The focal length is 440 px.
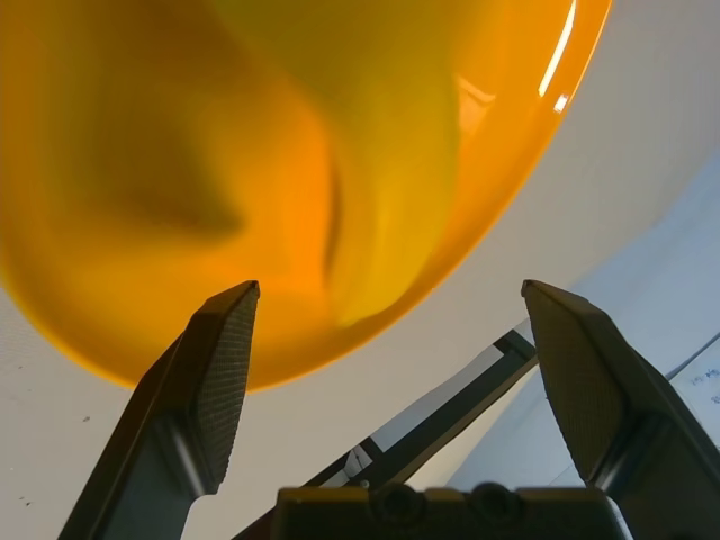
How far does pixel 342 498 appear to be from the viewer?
6.2cm

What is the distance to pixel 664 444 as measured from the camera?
0.071m

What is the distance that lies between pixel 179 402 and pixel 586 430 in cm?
7.9

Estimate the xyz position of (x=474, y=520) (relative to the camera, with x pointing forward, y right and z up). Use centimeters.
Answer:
(5.8, 1.6, -3.3)

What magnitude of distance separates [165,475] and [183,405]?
0.044ft

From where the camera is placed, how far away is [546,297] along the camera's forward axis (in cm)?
11.0

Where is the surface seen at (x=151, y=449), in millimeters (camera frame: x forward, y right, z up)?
(76, -35, -31)

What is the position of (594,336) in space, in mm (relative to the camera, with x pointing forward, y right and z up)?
(90, 49, -14)

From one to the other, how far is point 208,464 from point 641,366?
0.281 feet

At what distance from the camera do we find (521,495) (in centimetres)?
6.1

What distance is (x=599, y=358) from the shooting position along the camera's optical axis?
3.36 inches

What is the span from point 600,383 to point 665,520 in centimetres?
2.3

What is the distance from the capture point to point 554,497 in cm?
6.0

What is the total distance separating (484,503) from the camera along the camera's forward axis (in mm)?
61

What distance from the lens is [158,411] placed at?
0.080m

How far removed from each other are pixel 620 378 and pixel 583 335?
0.014 m

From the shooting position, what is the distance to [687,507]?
0.066 m

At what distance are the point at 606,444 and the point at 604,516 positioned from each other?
25mm
